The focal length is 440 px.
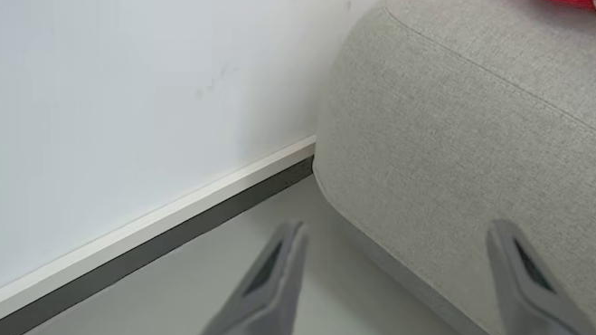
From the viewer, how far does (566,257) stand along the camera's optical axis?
295 millimetres

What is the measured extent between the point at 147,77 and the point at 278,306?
401 millimetres

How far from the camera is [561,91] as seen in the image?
0.990 feet

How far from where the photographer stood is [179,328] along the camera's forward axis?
0.509 meters

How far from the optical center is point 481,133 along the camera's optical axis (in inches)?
12.96

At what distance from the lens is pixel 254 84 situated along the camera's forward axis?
543 millimetres

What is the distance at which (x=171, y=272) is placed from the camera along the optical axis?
56.6 cm

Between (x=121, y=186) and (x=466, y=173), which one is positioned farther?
(x=121, y=186)

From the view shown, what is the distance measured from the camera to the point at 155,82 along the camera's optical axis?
17.91 inches

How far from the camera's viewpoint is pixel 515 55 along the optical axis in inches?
12.95

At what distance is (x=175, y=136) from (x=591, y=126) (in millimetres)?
404

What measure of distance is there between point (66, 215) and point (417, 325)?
0.396 m

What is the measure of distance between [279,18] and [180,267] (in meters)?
0.320

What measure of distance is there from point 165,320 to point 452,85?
0.399 meters

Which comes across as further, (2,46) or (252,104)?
(252,104)

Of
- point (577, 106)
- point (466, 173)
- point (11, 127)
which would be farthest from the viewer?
point (11, 127)

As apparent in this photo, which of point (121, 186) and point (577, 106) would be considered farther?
point (121, 186)

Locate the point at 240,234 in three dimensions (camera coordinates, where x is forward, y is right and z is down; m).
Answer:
(0.616, -0.075, 0.092)

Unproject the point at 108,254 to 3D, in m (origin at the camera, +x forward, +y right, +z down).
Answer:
(0.516, -0.201, 0.096)

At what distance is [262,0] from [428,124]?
233mm

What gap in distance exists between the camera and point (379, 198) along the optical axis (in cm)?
43.6

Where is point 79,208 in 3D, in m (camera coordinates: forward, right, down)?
(0.476, -0.211, 0.042)

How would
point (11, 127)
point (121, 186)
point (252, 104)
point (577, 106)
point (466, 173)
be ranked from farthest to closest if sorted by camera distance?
point (252, 104)
point (121, 186)
point (11, 127)
point (466, 173)
point (577, 106)
